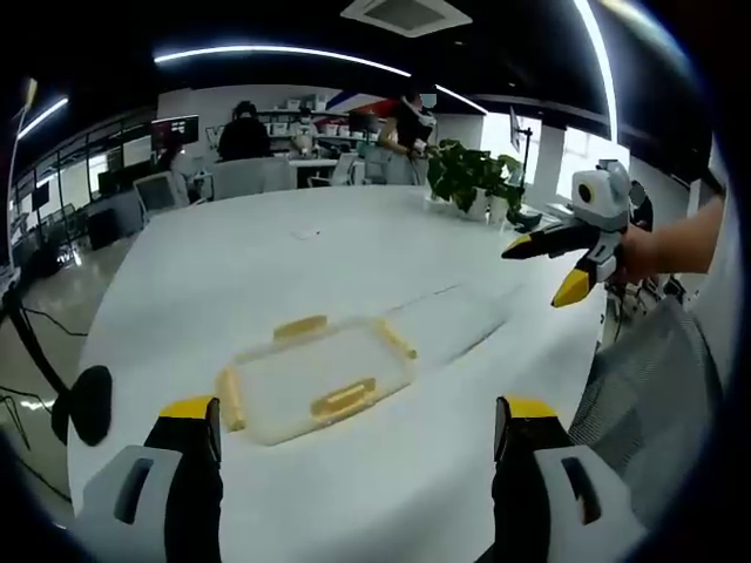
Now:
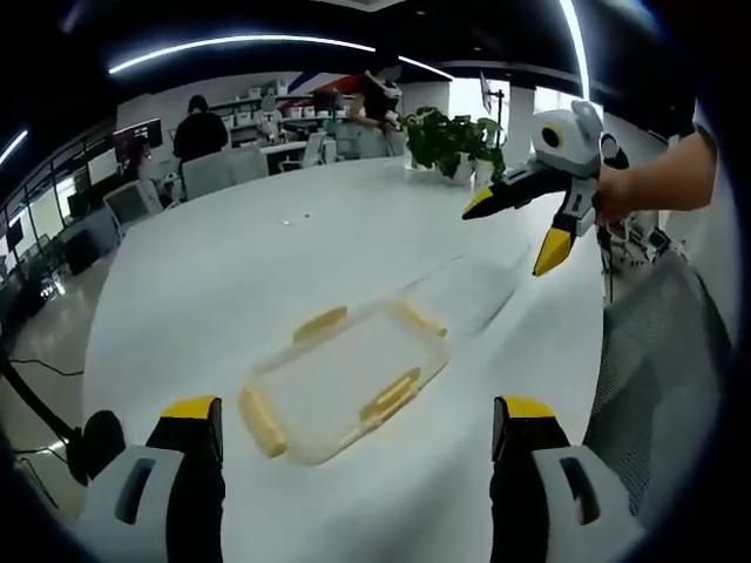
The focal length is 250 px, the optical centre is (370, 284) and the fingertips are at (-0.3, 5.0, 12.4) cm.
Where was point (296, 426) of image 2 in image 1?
[259, 411]
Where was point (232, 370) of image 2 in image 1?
[218, 354]
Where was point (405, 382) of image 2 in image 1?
[358, 389]
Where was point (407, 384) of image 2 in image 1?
[361, 391]
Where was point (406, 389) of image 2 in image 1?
[359, 397]
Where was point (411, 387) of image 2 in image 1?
[365, 396]
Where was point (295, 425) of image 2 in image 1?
[258, 410]
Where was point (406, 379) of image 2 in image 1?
[360, 386]
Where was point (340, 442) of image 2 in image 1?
[292, 432]
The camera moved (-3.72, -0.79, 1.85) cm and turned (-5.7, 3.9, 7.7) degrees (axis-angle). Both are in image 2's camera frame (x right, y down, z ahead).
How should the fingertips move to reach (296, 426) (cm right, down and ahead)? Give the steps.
Same point in image 1: (259, 411)
Lens distortion: too large to triangulate
Depth: about 17.0 cm
Right of the camera: about -5.9 cm
Down from the camera: about 11.3 cm
From the fingertips = (right, down, depth) - fingertips = (-5.9, 11.3, 17.0) - (-0.3, 5.0, 12.4) = (-5.6, 6.3, 4.6) cm
If I closed now, would that point be between the fingertips? no
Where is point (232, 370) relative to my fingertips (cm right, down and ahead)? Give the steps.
Same point in image 1: (218, 354)
Lens distortion: too large to triangulate
Depth: about 20.8 cm
Right of the camera: about -13.5 cm
Down from the camera: about 8.4 cm
From the fingertips = (right, down, depth) - fingertips = (-13.5, 8.4, 20.8) - (-0.3, 5.0, 12.4) = (-13.2, 3.4, 8.4) cm
If I closed now, would that point be between the fingertips? no
